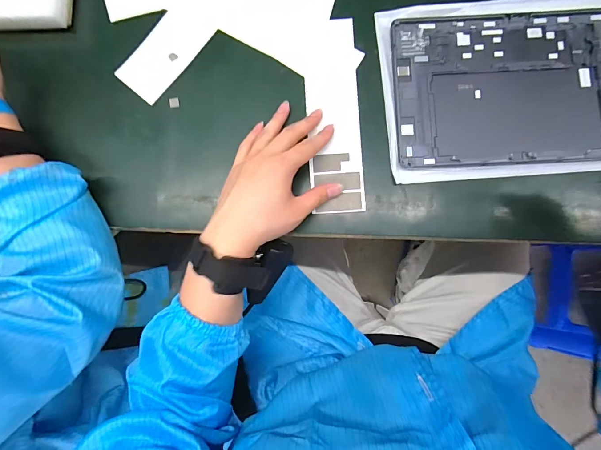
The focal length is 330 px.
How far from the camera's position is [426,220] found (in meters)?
0.34

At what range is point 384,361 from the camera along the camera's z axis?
329 mm

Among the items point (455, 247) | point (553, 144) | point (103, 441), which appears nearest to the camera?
point (103, 441)

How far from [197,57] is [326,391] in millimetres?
391

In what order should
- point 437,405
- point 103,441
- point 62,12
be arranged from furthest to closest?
point 62,12 > point 103,441 > point 437,405

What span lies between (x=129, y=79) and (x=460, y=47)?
376mm

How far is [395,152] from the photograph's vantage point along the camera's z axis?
0.35 meters

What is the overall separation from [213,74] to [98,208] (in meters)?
0.19

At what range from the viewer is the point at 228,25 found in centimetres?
39.1

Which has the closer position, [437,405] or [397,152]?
[437,405]

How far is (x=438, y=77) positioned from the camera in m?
0.36

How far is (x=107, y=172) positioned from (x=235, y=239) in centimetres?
18.8

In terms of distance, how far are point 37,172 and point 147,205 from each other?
9.5 cm

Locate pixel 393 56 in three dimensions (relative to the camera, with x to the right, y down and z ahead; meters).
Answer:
(0.104, -0.187, 0.364)

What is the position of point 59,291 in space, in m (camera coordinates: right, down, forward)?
(-0.212, 0.059, 0.313)

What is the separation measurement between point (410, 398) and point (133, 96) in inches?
16.77

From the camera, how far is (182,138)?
1.265 ft

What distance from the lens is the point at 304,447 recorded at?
0.24 metres

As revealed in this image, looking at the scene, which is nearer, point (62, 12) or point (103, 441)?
point (103, 441)

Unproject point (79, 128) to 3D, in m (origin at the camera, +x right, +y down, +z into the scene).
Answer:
(-0.246, -0.109, 0.396)

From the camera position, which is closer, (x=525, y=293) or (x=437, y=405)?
(x=437, y=405)

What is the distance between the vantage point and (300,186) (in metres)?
0.36

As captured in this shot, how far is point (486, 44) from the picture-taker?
35.9cm
